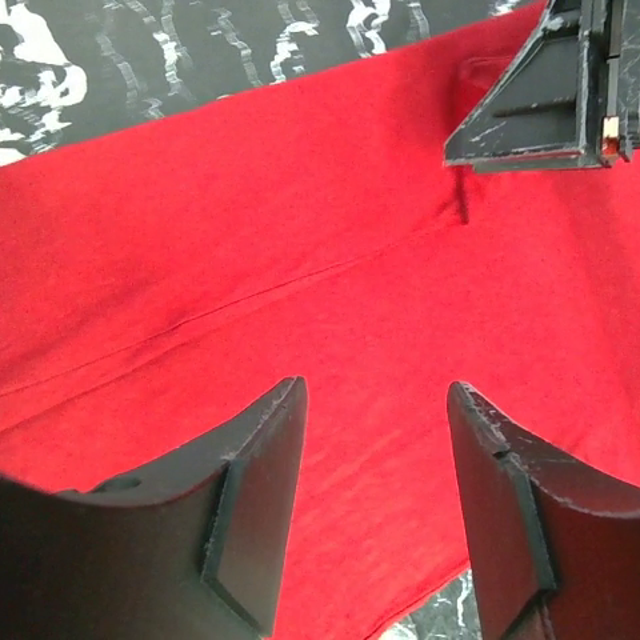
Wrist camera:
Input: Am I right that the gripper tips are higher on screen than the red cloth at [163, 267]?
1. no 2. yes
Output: 1
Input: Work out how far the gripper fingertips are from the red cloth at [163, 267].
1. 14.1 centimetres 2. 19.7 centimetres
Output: 2
